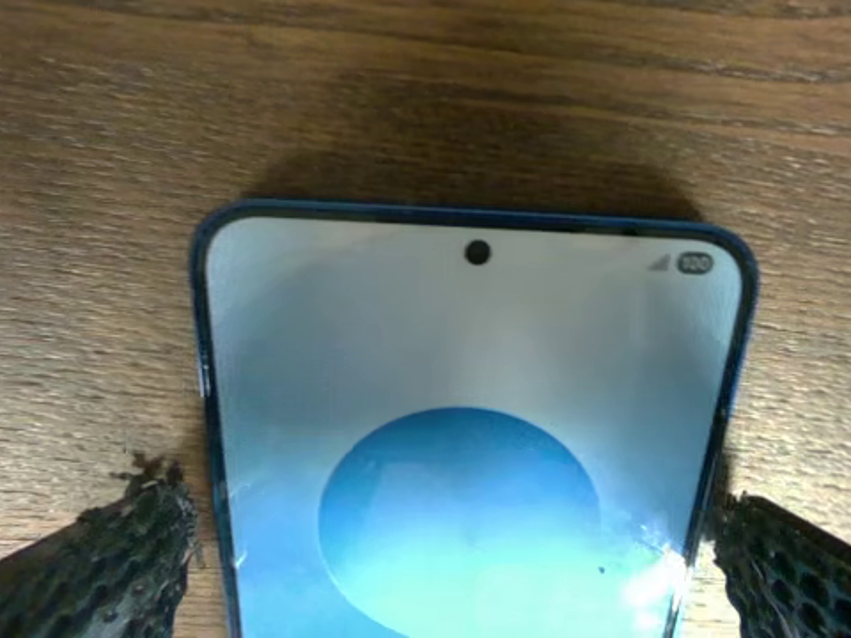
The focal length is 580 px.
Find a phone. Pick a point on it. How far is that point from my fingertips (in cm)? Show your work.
Where the fingertips would meet: at (461, 523), depth ~ 9.5 cm
Phone: at (468, 362), depth ~ 8.2 cm
Forward = object depth - fingertip depth = 8.2 - 9.5 = -1.3 cm
Right of the fingertips ~ 0.1 cm
Down from the fingertips ~ -2.8 cm
Total distance = sqrt(forward**2 + right**2 + down**2) = sqrt((-1.3)**2 + 0.1**2 + (-2.8)**2) = 3.1 cm
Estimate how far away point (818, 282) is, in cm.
9.0
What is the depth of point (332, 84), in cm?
7.8
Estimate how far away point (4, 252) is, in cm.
8.4
